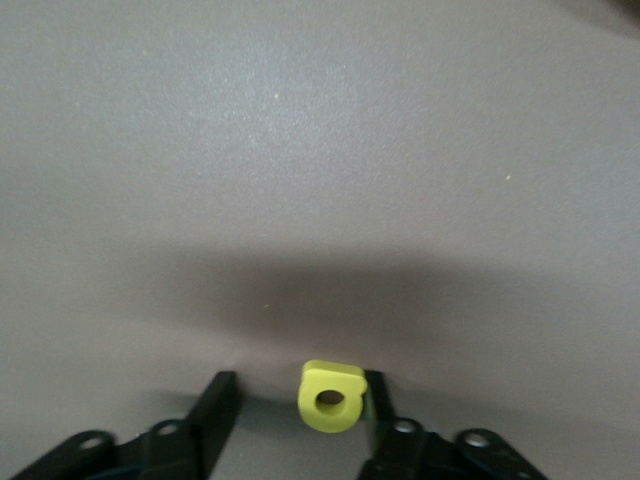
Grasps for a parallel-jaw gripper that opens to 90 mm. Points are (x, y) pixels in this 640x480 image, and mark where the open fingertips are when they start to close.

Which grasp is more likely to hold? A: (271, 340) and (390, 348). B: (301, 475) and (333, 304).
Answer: B

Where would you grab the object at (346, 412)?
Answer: [[270, 392], [387, 395]]

